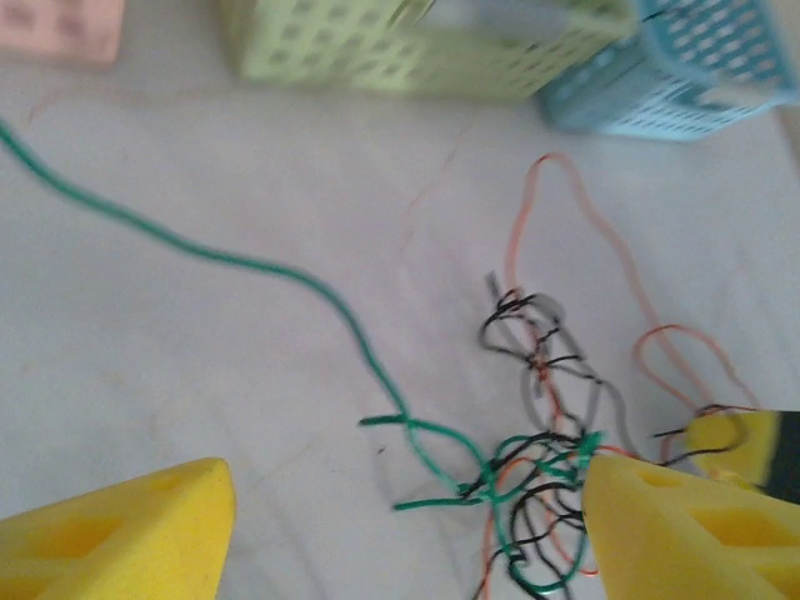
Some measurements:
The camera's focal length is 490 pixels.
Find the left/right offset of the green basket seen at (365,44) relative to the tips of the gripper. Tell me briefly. Approximately 0.018 metres to the left.
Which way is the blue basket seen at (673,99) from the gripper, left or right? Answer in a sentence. That's right.
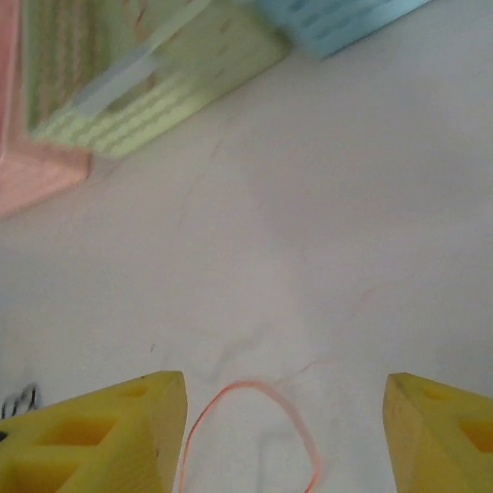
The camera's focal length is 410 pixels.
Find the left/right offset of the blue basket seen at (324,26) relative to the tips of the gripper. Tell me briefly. Approximately 0.023 metres to the right.
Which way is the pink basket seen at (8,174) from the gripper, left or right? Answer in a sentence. That's left.
